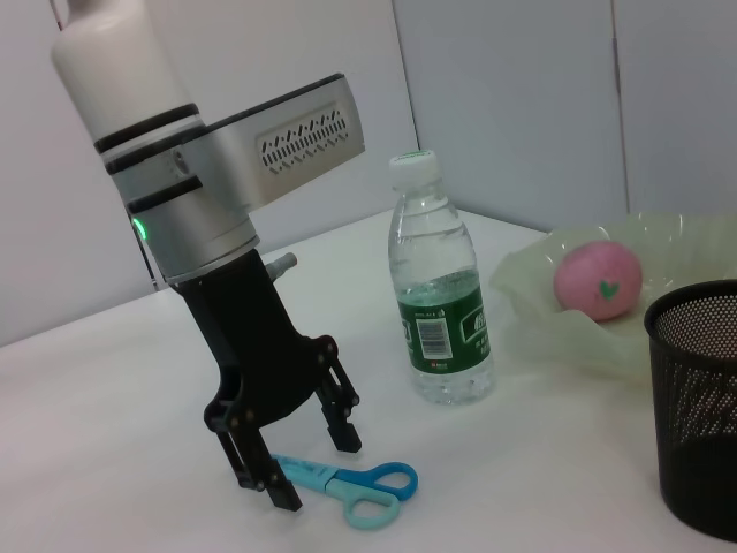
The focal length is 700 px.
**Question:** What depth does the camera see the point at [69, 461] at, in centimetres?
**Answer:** 54.0

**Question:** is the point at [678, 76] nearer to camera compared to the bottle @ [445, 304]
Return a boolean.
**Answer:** False

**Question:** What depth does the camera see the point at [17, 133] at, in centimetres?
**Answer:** 77.7

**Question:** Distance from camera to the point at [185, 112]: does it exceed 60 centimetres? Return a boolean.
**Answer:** False

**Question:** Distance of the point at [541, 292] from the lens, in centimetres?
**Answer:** 57.8

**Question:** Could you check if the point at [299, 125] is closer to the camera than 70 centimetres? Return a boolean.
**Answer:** True

